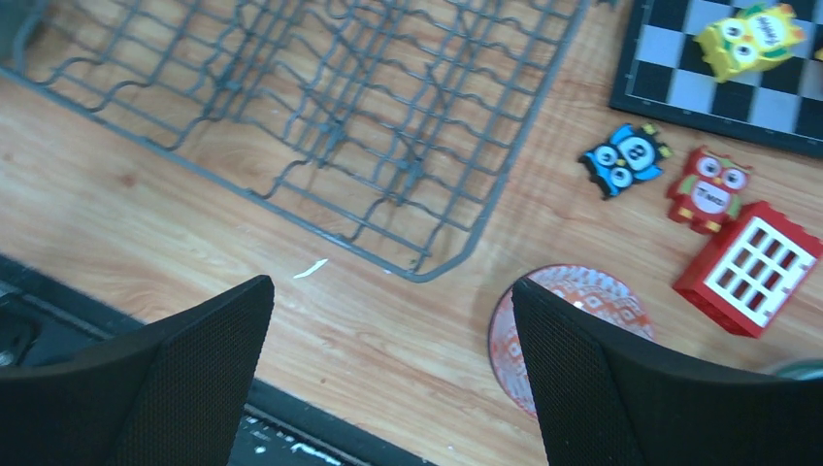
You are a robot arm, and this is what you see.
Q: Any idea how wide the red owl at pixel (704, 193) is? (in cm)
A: Best guess: 5.6 cm.
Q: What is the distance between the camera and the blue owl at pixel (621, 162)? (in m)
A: Roughly 0.371 m from the viewpoint.
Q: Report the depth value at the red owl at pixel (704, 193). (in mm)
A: That's 363 mm.
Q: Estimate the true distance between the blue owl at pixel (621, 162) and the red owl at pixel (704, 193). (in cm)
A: About 7.5 cm, straight-line.
